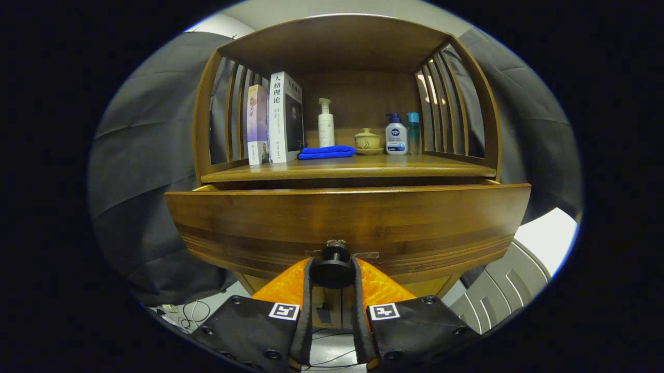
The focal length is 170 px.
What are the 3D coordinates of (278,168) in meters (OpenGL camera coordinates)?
(-0.097, 0.049, -0.273)

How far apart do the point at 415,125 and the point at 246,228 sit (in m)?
0.476

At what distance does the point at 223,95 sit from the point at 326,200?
3.343 feet

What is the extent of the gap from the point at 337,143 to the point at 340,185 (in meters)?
0.365

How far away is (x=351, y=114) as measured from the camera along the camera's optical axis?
1.689 feet

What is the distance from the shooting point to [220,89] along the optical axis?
0.620m

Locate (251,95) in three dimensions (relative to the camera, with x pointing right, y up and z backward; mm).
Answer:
(-208, 279, -313)

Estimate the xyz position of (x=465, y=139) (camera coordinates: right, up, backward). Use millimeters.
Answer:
(274, 131, -264)

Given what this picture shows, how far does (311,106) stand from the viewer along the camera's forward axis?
0.514m

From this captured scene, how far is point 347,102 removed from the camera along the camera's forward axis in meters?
0.502

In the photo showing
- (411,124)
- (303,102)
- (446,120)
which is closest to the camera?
(446,120)

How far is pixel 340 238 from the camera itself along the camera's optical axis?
0.152 metres

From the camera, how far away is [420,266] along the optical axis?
0.156 meters

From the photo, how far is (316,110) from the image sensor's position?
51.7 cm

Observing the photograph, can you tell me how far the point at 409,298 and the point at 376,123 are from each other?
56.7 centimetres

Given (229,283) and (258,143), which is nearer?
(258,143)

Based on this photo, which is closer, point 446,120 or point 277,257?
point 277,257

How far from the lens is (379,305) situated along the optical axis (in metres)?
0.064

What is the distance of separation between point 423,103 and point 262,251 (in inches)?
24.72

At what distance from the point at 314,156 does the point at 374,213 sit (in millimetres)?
292

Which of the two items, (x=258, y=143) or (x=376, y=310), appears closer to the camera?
(x=376, y=310)

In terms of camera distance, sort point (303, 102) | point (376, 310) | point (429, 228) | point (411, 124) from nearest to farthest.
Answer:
point (376, 310)
point (429, 228)
point (411, 124)
point (303, 102)

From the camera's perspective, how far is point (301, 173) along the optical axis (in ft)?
0.742
